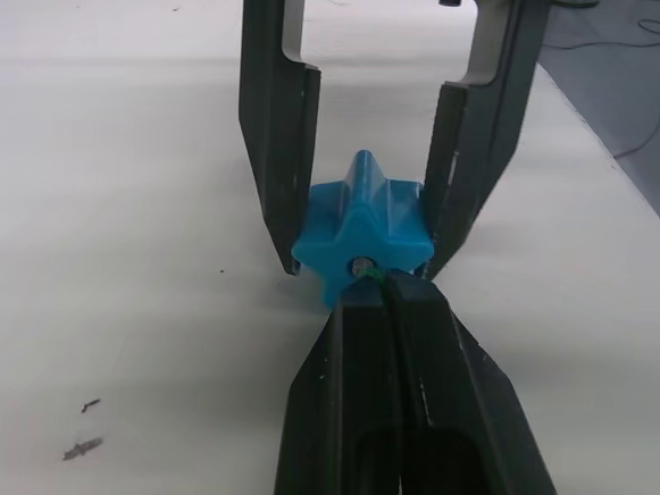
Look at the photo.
Camera distance of pixel (245, 330)? Reply in plain English.
4 inches, roughly.
Measured from the camera, is pixel (165, 246) farther than pixel (185, 424)? (yes/no)
Yes.
Tell me: pixel (578, 326) or pixel (281, 14), which is nearer the camera? Reply in plain English.
Pixel (281, 14), it seems.
At what distance from the camera does pixel (230, 295) appear? Reply in plain English.
The depth is 5 inches.
Tell me how far it is between pixel (245, 330) and pixel (408, 246). Reply in plain English.
I get 2 inches.
how far pixel (165, 246) from pixel (230, 295)
Reply in plain English.
The distance is about 1 inch.
Tell me the distance from the viewpoint to pixel (408, 246). Reply in plain English.
4 inches, roughly.
